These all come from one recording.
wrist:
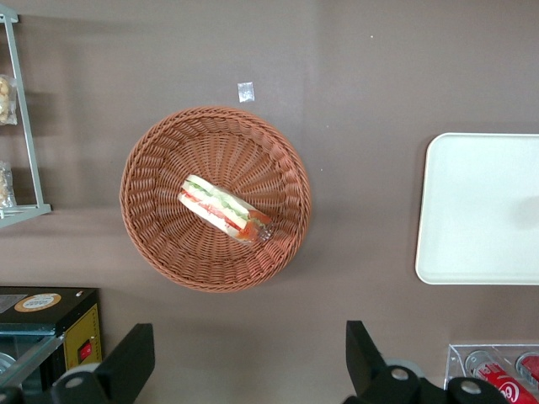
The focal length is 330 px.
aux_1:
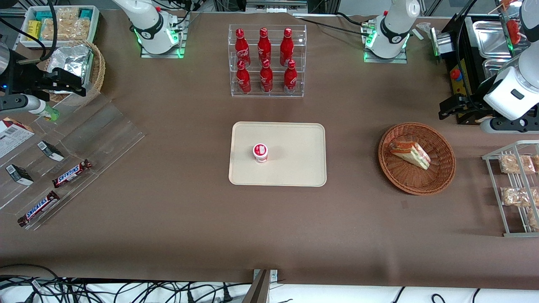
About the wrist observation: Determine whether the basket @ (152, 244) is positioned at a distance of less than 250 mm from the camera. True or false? False
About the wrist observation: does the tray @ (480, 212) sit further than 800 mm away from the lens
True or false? False
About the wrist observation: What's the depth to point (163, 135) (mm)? Approximately 488 mm
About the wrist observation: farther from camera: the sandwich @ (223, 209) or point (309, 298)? Point (309, 298)
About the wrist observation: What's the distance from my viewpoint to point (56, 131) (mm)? Approximately 532 mm
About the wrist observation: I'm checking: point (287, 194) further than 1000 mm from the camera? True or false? False
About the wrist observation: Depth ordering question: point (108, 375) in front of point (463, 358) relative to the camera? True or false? True
